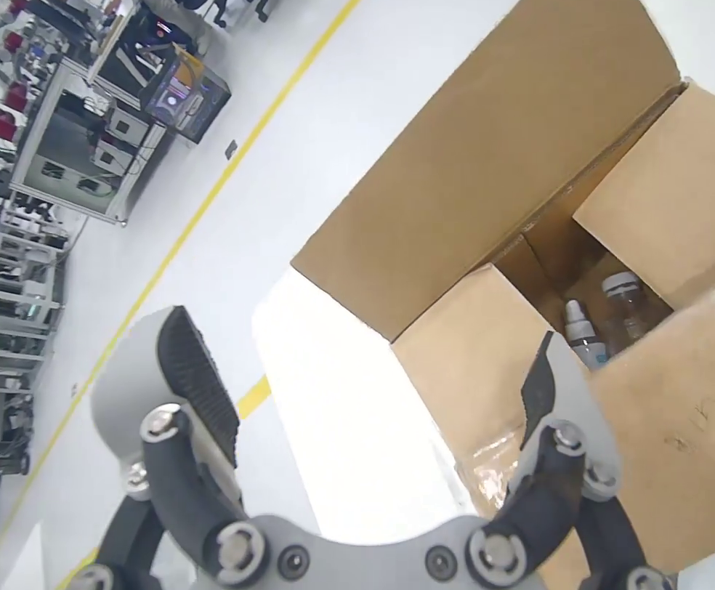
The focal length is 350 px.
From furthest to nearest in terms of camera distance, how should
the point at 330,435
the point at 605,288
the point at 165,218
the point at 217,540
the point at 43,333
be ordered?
the point at 43,333, the point at 165,218, the point at 330,435, the point at 605,288, the point at 217,540

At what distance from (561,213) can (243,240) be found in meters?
1.94

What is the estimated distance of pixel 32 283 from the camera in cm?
398.7

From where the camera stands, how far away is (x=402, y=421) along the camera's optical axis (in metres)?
0.48

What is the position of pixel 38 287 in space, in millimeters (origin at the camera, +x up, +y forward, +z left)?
(96, 4005, 3722)

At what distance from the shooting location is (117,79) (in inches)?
99.42

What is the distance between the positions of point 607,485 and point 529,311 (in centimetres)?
19.9

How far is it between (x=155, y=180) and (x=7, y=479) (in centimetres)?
462.4

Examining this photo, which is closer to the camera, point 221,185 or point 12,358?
point 221,185

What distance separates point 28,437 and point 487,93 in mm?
5669

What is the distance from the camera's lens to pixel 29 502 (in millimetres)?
3491

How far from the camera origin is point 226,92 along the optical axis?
2545 mm

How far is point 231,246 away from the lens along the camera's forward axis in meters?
2.08

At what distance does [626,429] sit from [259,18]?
131.65 inches

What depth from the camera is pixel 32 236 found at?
4.34 meters

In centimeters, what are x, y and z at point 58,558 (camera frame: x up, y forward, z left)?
(-222.9, 268.1, 256.4)

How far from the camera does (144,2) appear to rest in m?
2.81

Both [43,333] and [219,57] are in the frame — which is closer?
[219,57]

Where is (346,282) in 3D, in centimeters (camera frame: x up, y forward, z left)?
(1.0, 29.6, 0.9)

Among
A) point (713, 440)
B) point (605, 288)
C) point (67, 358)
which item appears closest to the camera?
point (713, 440)

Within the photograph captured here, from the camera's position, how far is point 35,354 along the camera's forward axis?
4054mm

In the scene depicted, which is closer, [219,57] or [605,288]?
[605,288]

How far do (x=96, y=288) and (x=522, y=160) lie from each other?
4138 millimetres
